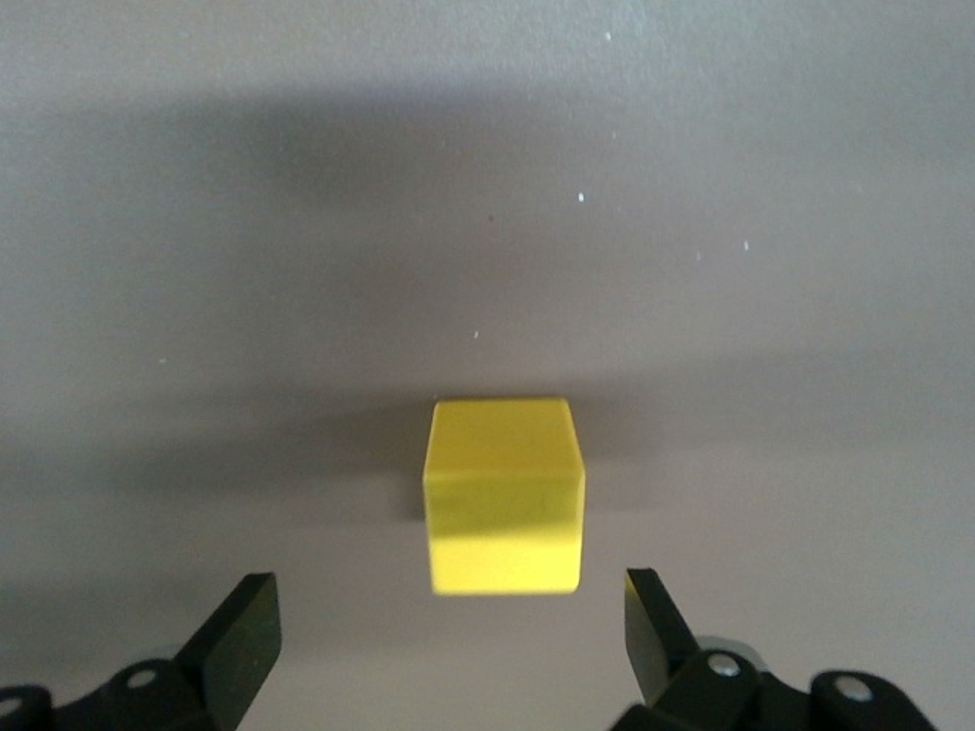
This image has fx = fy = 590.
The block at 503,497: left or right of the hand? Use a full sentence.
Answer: For alignment with the block at 503,497, the direction of travel is right.
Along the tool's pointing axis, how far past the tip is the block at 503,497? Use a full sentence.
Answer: The gripper's remaining advance to be level with the block at 503,497 is 0.9 inches.
